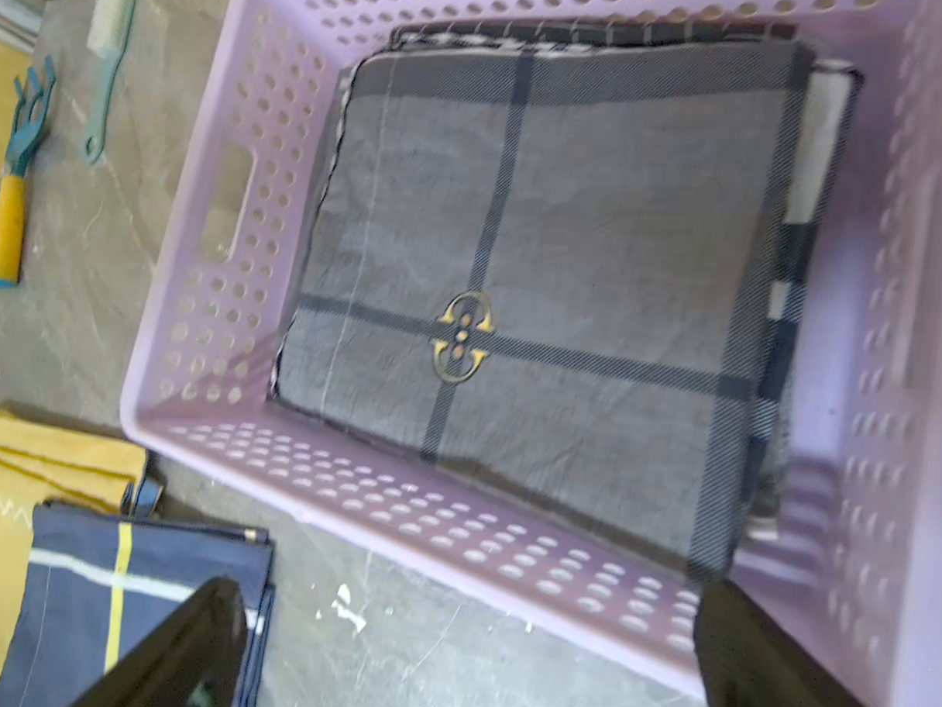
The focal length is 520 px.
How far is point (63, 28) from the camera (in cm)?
55.5
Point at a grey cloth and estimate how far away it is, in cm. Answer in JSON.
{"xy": [555, 194], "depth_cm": 24.1}
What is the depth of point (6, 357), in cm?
48.7
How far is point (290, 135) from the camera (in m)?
0.343
